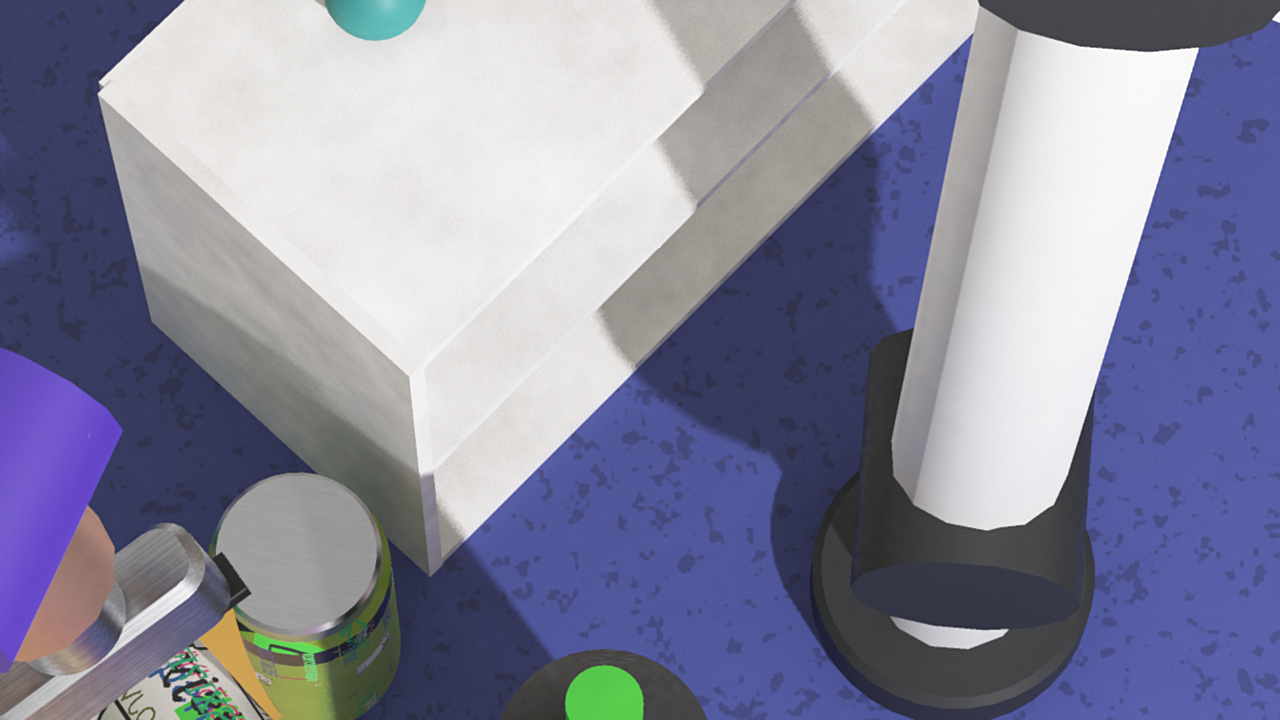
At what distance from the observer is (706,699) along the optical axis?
239.0 cm

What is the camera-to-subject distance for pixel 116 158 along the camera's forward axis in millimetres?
2245

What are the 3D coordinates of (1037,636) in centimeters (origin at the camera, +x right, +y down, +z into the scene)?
(17.5, 12.2, 236.4)

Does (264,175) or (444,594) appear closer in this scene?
(264,175)

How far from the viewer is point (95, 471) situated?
195.6 centimetres

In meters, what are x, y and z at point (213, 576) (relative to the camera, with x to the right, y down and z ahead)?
(-0.164, 0.083, 2.061)

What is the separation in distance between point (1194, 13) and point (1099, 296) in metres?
0.326

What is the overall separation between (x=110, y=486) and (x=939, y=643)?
0.382 m

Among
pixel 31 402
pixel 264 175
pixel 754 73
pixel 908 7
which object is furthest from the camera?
pixel 908 7

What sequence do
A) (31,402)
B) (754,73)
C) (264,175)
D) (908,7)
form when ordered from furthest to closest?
(908,7)
(754,73)
(264,175)
(31,402)

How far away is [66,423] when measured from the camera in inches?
76.25

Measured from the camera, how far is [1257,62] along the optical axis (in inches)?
98.07

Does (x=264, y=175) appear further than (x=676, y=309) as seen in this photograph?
No

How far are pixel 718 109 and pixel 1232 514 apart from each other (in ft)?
1.011

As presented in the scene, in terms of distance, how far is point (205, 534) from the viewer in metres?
2.413

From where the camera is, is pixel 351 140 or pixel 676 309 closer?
pixel 351 140

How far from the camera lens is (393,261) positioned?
2158 mm

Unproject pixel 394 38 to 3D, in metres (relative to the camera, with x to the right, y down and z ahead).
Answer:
(-0.100, -0.131, 2.190)

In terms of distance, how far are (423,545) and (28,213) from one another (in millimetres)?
257

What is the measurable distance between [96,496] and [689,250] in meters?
0.292

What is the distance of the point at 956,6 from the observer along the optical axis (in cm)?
249.0

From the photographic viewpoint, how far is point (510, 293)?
7.541ft

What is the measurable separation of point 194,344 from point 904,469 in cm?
38.4
